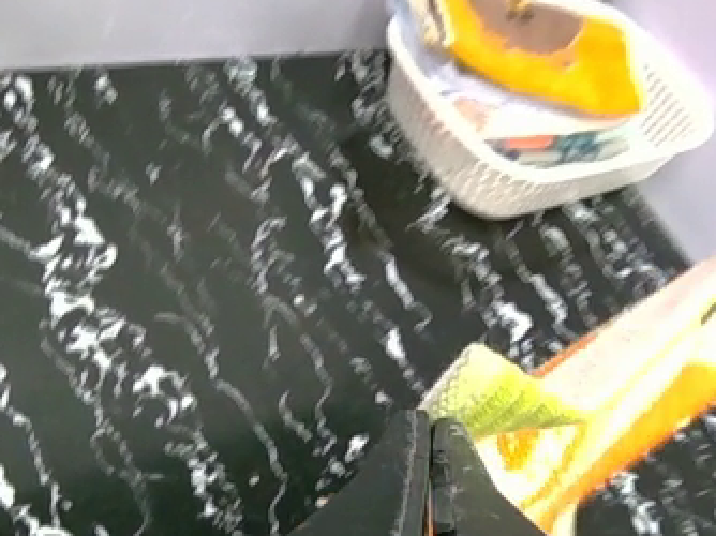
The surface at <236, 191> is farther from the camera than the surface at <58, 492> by 8.0 inches.
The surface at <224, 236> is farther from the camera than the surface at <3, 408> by 5.7 inches.
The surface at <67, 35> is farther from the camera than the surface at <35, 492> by 8.6 inches.
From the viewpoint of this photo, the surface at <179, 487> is 21.7 inches away.
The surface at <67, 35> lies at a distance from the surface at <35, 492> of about 15.7 inches.
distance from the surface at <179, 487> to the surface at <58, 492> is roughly 2.8 inches
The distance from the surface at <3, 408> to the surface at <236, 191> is 10.5 inches.
